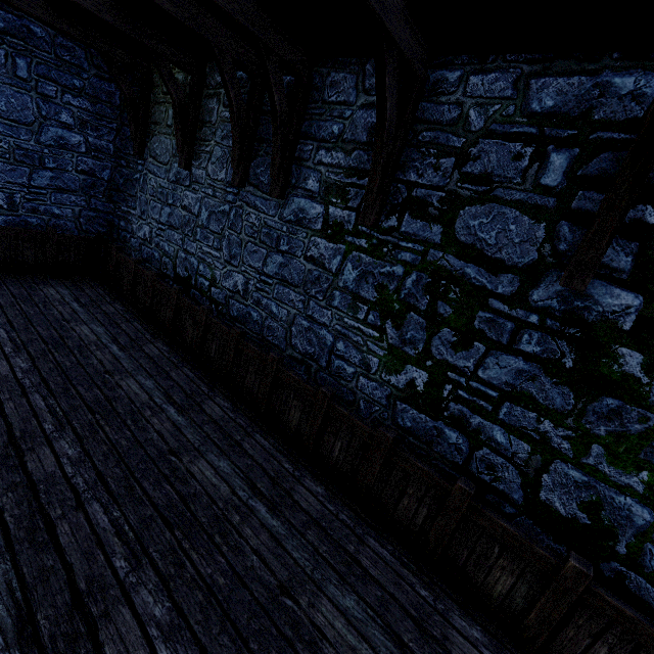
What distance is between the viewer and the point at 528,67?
3029mm

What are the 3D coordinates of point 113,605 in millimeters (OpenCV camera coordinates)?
(-1606, 2099, 2465)

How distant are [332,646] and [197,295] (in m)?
5.67

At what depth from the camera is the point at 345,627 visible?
279cm

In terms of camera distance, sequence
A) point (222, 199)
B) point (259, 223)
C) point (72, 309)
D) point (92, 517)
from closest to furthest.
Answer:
point (92, 517)
point (259, 223)
point (222, 199)
point (72, 309)

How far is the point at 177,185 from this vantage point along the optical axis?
21.9 ft

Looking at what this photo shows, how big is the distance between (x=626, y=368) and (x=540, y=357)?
620mm

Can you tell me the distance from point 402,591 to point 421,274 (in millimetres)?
3275

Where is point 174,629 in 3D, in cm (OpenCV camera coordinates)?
(-114, 226, 244)

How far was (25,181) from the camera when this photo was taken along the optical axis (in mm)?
6902

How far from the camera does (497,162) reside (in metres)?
3.24

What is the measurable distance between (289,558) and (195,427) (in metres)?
2.12

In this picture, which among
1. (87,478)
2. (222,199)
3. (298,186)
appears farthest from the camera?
(222,199)

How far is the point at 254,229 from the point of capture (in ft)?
17.7

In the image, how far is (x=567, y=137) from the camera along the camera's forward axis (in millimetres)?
2895

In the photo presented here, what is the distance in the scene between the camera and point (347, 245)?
14.2 ft

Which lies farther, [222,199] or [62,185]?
[62,185]

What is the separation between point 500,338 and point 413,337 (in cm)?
92

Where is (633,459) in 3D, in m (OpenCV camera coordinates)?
(2.60, 1.13, 2.78)

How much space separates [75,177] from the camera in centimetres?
749

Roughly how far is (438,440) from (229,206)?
4.96 m

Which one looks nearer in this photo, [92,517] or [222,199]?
[92,517]

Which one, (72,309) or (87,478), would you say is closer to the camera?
(87,478)
